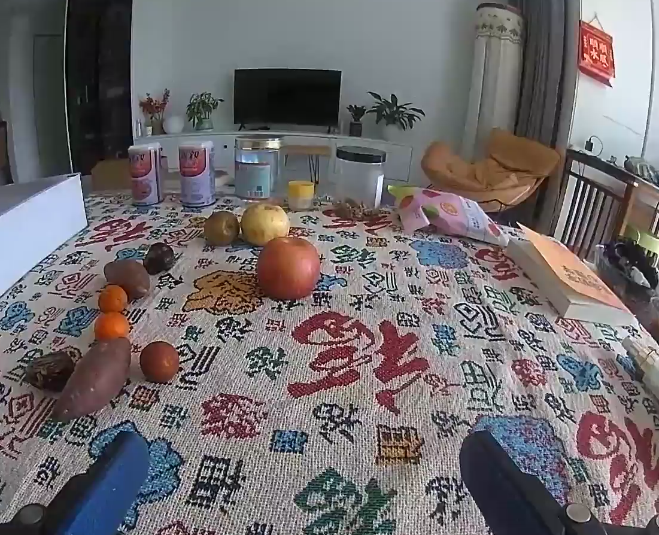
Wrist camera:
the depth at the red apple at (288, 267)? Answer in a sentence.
I'd estimate 0.35 m.
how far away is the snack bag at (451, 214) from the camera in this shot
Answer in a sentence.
It's 0.57 m away.
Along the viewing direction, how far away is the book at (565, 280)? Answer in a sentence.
The depth is 0.41 m.
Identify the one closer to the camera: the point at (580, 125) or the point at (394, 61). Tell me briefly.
The point at (580, 125), by the look of it.
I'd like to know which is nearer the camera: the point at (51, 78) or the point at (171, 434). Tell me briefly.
Looks like the point at (171, 434).
